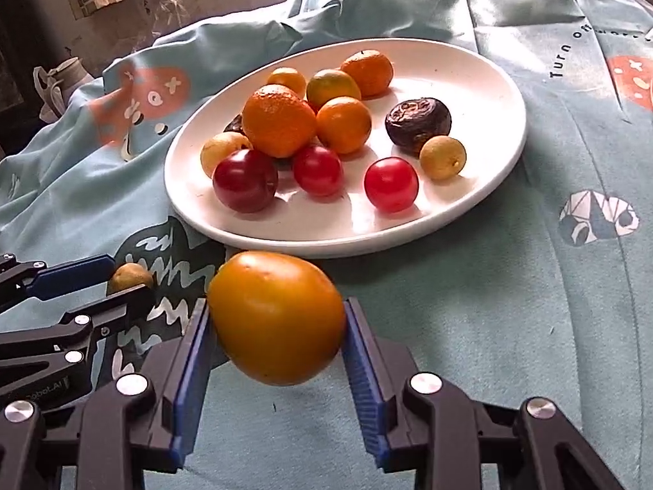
Input: Can you estimate how wide the larger orange-yellow fruit actually is?
Output: That'd be about 36 millimetres.
Input: Give me the depth of the larger orange-yellow fruit.
Output: It's 99 millimetres away.
